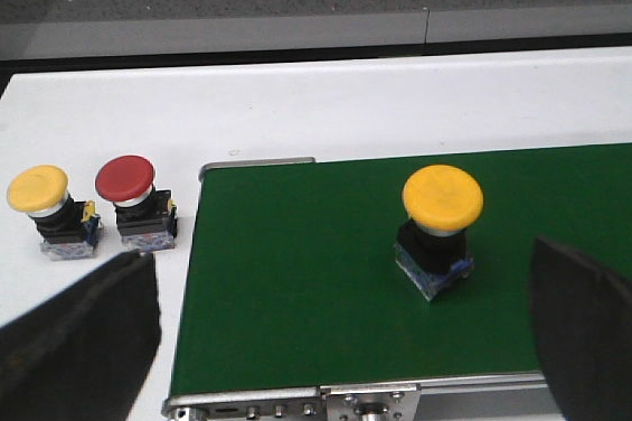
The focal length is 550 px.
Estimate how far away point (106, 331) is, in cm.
8.2
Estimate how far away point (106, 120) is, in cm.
50.5
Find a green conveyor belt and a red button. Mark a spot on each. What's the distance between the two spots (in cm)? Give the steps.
Green conveyor belt: pixel (300, 299), depth: about 31.3 cm
Red button: pixel (123, 179), depth: about 36.9 cm
Gap across the image: about 13.9 cm
Depth gap = 36.9 - 31.3 = 5.6 cm
Distance = sqrt(gap across the image^2 + depth gap^2) = sqrt(13.9^2 + 5.6^2) = 15.0 cm
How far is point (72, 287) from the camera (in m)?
0.082
